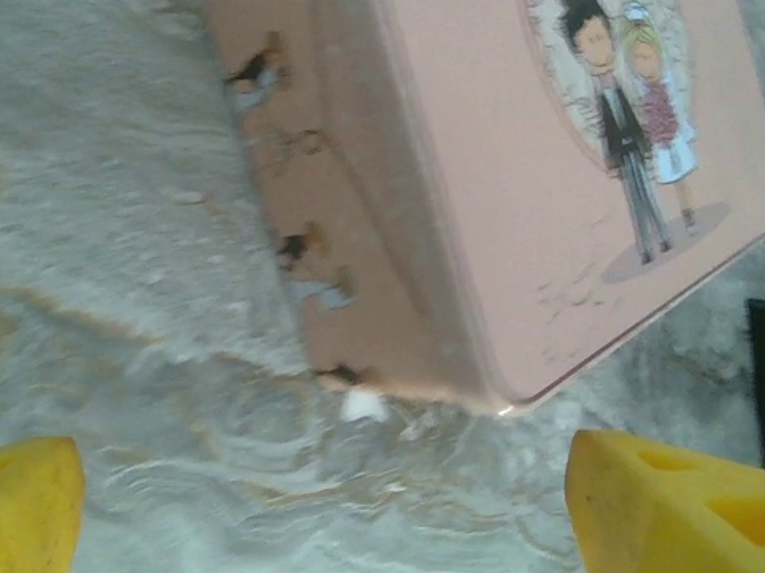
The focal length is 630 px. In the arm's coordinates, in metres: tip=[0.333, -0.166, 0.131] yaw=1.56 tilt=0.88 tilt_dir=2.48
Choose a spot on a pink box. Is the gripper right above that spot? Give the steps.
Pink box: at (497, 99)
Where the gripper would land: (95, 419)
Offset right in the image ~ 0.082 m
Offset up in the image ~ 0.091 m
Image right, in the arm's axes = (cos(yaw), sin(yaw)) = (cos(1.56), sin(1.56)) = (0.011, 1.000)
Image up, in the arm's axes = (-sin(yaw), cos(yaw)) = (-1.000, 0.011)
Move = offset right * image right + offset up * image up = 0.082 * (0.011, 1.000) + 0.091 * (-1.000, 0.011) = (-0.090, 0.083) m
Goal = tip + move = (0.333, -0.166) + (-0.090, 0.083) = (0.243, -0.083) m
Length of the move = sqrt((-0.090)**2 + 0.083**2) = 0.122 m
Lined up (within 0.02 m)? 0.122 >= 0.02, so no
